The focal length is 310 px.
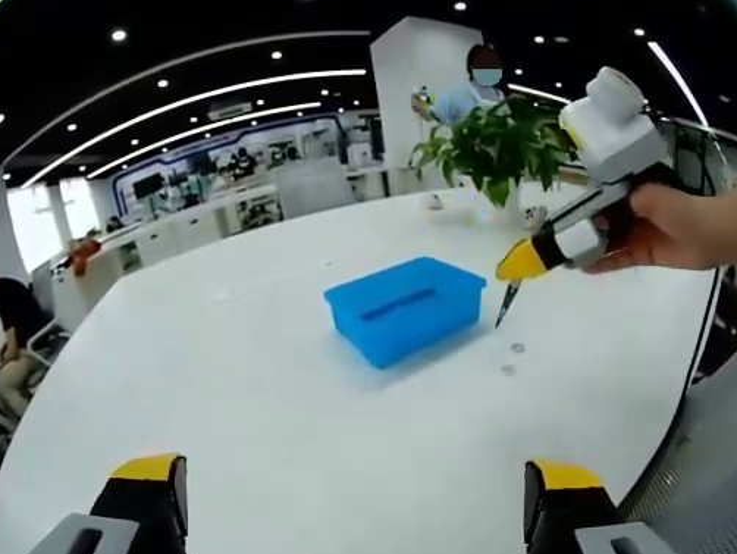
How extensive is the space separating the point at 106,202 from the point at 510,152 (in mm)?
6400

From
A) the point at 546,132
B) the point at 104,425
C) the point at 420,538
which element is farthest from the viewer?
the point at 546,132

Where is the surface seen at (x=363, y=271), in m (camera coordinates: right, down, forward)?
(-0.009, -0.011, 0.563)

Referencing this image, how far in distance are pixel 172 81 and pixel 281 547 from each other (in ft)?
15.748

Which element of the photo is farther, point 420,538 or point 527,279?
point 527,279

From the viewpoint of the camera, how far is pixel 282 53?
124.34 inches

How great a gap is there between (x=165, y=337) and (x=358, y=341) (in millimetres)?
354

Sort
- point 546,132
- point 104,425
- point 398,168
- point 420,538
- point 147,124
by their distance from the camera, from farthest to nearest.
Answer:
1. point 147,124
2. point 398,168
3. point 546,132
4. point 104,425
5. point 420,538

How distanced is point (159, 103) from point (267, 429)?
5.147 m

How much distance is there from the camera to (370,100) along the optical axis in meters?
4.897

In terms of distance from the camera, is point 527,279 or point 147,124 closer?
point 527,279

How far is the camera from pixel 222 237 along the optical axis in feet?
8.500

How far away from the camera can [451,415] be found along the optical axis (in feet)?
0.807

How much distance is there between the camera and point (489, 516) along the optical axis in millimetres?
152

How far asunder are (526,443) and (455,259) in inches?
15.81

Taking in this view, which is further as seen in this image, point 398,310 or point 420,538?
point 398,310

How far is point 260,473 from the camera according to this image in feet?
0.677

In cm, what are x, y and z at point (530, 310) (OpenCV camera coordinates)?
(22.0, 4.1, 37.7)

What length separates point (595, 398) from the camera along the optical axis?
222 millimetres

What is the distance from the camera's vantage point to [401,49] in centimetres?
273.6

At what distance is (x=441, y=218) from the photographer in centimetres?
84.9

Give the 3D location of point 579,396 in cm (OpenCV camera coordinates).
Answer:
(20.5, 10.8, 23.2)

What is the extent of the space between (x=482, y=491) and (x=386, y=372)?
16.1 cm
